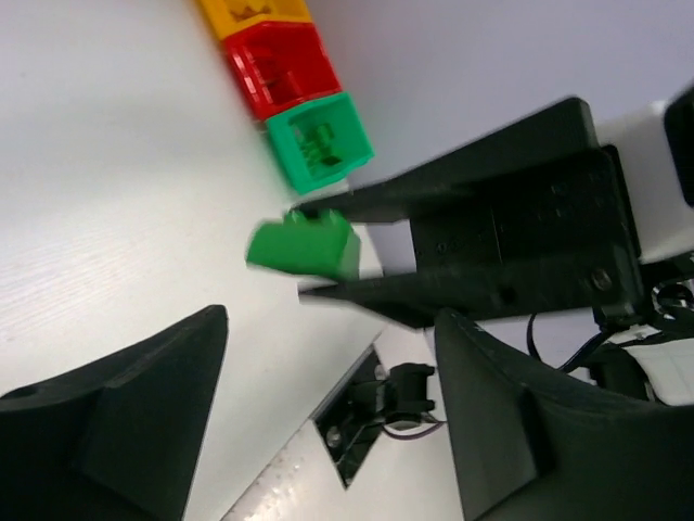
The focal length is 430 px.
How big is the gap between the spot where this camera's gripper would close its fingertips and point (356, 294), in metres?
0.03

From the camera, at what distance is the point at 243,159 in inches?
23.48

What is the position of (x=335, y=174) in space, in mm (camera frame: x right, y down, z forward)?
(-11, -142, 652)

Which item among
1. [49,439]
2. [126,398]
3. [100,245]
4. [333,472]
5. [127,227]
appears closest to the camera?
[49,439]

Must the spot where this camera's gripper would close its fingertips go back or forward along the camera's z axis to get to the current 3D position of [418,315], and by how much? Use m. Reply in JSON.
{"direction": "forward", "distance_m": 0.046}

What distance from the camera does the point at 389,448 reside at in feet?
2.34

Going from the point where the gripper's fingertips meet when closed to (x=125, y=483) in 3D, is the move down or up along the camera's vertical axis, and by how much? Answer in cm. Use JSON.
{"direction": "down", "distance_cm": 2.5}

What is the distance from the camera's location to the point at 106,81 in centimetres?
45.3

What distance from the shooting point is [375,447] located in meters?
0.68

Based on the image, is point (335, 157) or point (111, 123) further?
point (335, 157)

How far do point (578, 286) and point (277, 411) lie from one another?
455 mm

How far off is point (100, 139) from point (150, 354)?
421mm

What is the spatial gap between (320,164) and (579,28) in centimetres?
43.6

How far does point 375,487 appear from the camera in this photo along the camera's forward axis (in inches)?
25.86

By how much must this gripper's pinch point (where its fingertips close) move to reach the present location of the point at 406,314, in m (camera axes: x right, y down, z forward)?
(0.034, 0.005, 0.046)

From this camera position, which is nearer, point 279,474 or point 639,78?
point 279,474

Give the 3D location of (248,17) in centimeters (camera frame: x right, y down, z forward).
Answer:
(-14.5, -38.2, 64.5)

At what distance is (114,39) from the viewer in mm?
473

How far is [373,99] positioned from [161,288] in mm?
533

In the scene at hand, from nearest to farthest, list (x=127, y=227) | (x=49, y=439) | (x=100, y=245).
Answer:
(x=49, y=439) → (x=100, y=245) → (x=127, y=227)

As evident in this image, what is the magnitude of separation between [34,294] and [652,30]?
2.607 feet

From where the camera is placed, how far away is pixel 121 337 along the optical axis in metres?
0.40

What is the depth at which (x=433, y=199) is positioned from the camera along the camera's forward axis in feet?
0.61

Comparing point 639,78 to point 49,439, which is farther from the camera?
point 639,78

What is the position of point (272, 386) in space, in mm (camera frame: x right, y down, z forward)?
(-90, 153, 541)

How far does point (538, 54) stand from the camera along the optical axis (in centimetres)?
64.3

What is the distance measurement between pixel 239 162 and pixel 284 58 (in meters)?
0.23
